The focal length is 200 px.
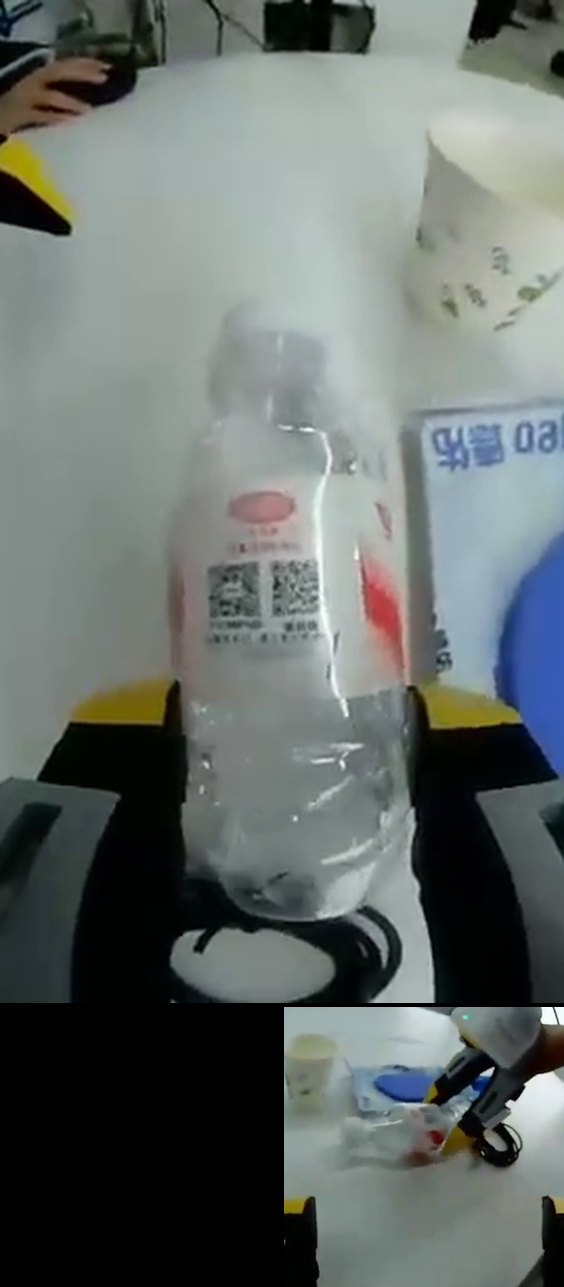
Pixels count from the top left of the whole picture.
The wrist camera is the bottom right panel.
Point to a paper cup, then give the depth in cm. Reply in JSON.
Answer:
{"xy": [310, 1066], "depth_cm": 16.7}

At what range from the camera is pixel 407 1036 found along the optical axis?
0.53m

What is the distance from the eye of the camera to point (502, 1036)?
0.435ft

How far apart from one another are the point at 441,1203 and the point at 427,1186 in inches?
0.99

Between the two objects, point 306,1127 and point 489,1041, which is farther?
point 306,1127

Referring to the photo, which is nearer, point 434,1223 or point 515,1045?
point 515,1045

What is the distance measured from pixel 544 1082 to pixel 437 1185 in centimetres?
105.3

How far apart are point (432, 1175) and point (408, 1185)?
35 mm

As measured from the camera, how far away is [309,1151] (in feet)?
0.62

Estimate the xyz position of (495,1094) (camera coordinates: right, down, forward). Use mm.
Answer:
(73, -52, 189)

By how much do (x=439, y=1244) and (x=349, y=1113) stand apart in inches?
7.55

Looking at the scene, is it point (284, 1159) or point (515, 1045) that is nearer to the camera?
point (515, 1045)

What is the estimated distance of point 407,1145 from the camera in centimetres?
21.6

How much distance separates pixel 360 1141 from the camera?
0.21 meters

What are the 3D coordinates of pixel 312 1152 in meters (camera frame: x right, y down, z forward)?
(-0.119, 0.010, 0.189)

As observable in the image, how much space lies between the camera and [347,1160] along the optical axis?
0.20 meters

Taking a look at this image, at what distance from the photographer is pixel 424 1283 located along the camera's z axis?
0.15m

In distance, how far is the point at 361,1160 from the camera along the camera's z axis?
21.1 cm
